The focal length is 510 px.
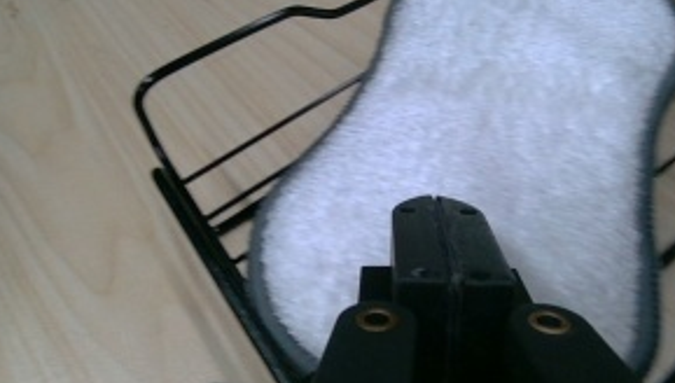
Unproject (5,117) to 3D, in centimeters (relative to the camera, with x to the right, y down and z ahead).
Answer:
(-14.8, -3.3, 24.1)

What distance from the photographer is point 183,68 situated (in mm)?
242

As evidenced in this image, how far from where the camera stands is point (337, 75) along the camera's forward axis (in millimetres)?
225

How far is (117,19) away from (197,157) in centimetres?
11.1

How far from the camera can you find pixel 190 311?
0.567 ft

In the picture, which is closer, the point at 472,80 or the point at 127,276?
the point at 472,80

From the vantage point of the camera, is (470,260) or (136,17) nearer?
(470,260)

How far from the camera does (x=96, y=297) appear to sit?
0.181 meters

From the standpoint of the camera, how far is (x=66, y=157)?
8.72 inches

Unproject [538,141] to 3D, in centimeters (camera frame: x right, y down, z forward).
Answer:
(5.1, -1.3, 12.6)

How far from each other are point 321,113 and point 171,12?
0.111m

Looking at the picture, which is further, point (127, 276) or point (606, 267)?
point (127, 276)

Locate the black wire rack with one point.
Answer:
(195, 227)

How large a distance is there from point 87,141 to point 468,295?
200 millimetres

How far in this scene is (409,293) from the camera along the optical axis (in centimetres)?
7.5

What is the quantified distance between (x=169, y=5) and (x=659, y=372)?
26.8 cm

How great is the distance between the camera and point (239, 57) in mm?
240

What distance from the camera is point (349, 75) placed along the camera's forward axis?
224mm
